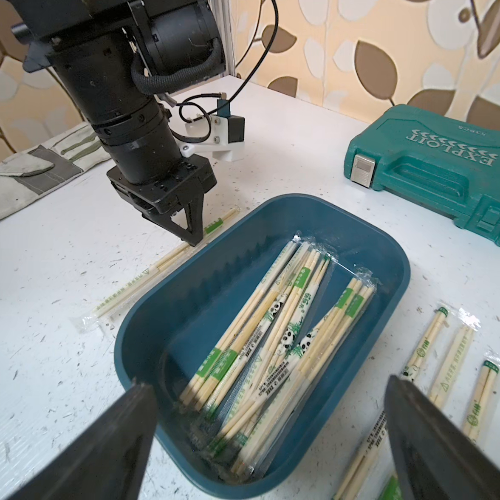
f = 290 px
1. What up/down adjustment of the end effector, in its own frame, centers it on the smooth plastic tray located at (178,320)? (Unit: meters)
down: 0.104
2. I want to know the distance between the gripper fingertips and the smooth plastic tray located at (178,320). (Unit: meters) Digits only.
0.207
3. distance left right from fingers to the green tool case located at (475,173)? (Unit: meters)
right: 0.274
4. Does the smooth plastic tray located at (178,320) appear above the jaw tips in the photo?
Yes.
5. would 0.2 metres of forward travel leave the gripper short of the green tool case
Yes.
